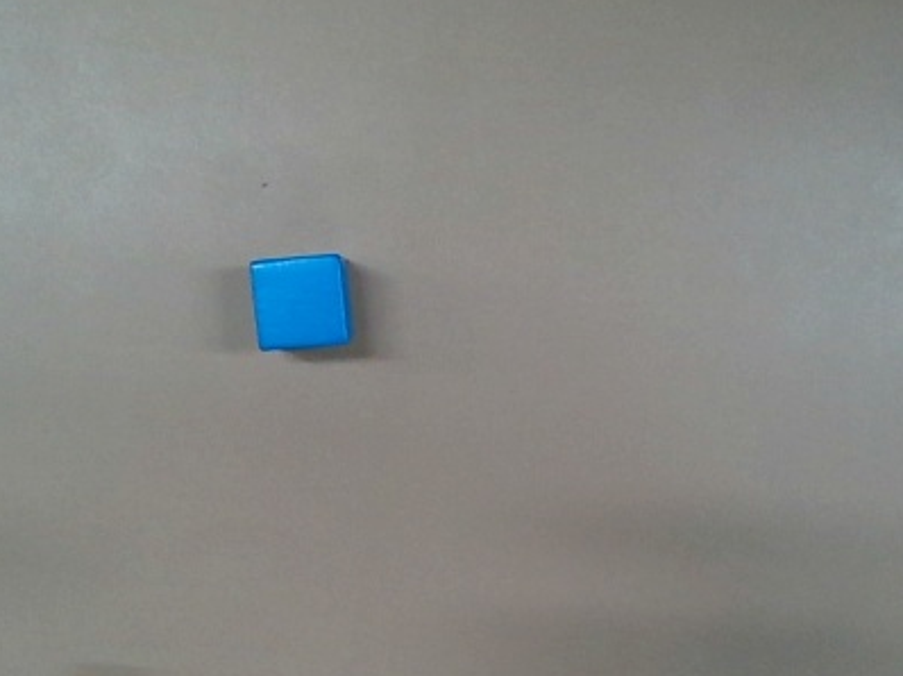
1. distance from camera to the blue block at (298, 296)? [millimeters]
479
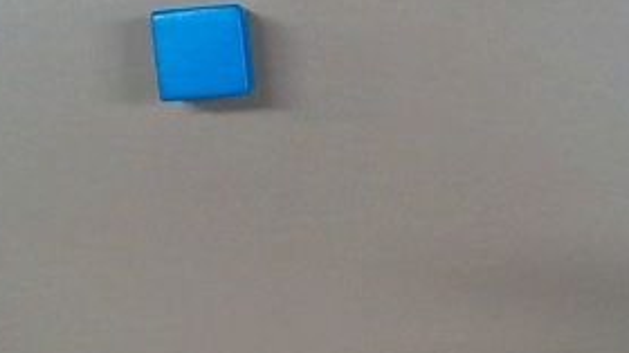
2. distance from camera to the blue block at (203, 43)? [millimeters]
475
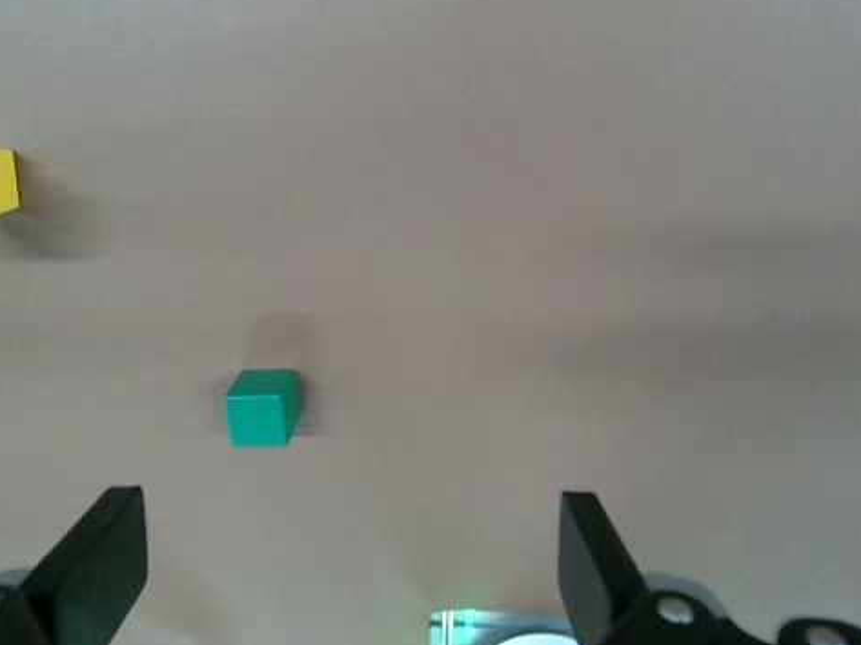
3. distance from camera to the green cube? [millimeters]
584
